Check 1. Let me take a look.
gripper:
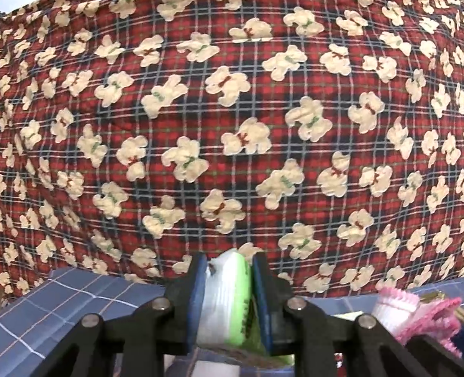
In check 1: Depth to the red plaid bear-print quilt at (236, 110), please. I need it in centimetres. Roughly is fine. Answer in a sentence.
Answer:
The distance between the lens and the red plaid bear-print quilt at (236, 110) is 35 cm.
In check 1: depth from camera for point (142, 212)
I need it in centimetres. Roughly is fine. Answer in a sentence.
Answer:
The camera is separated from point (142, 212) by 39 cm.
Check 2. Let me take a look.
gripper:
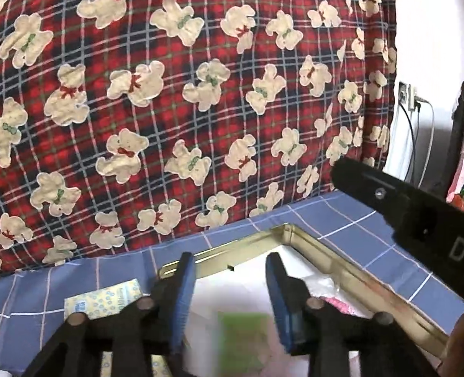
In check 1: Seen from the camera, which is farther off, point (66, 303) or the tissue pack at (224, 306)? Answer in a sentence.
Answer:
Between point (66, 303) and the tissue pack at (224, 306), the object deeper in the scene is point (66, 303).
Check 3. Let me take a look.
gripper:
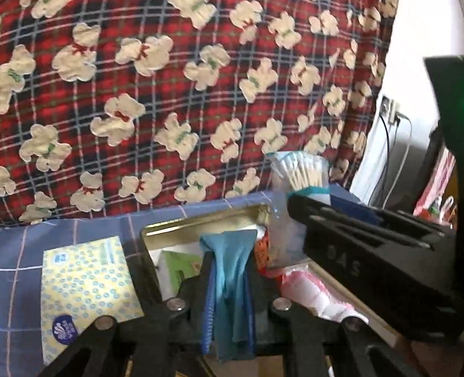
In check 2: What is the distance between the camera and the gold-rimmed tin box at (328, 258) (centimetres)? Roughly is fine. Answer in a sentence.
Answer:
The gold-rimmed tin box at (328, 258) has a depth from the camera of 27 cm.
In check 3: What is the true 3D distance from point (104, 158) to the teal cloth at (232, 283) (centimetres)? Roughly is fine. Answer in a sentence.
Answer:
The direct distance between point (104, 158) and the teal cloth at (232, 283) works out to 28 cm.
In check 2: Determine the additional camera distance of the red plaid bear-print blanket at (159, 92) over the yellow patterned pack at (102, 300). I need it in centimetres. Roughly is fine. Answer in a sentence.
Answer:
The red plaid bear-print blanket at (159, 92) is farther from the camera than the yellow patterned pack at (102, 300) by 8 cm.
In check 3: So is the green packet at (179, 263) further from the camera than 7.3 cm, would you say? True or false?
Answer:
True.
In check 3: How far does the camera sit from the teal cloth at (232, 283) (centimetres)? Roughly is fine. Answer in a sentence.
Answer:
The teal cloth at (232, 283) lies at roughly 10 cm from the camera.
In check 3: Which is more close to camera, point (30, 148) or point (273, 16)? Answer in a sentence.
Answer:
Point (30, 148) and point (273, 16) differ in depth, and the closer of them is point (30, 148).
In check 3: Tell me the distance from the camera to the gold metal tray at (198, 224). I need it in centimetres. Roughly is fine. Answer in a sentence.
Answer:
The gold metal tray at (198, 224) is at a depth of 30 cm.
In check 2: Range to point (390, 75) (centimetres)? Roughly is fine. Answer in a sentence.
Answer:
Looking through the camera, point (390, 75) is about 42 cm away.
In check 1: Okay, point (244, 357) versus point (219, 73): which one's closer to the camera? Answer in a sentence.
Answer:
Of the two, point (244, 357) and point (219, 73), the one nearest the camera is point (244, 357).
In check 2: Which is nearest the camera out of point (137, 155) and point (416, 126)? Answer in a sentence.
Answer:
Comparing how far point (137, 155) and point (416, 126) are from the camera, the nearer is point (137, 155).
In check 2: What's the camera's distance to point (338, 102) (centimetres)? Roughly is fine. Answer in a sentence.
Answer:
The z-distance from the camera to point (338, 102) is 43 cm.
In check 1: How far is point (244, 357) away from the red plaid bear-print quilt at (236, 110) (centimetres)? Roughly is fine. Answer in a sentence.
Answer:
As the crow flies, point (244, 357) to the red plaid bear-print quilt at (236, 110) is 33 cm.
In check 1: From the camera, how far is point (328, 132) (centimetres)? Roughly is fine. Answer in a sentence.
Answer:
The depth at point (328, 132) is 35 cm.
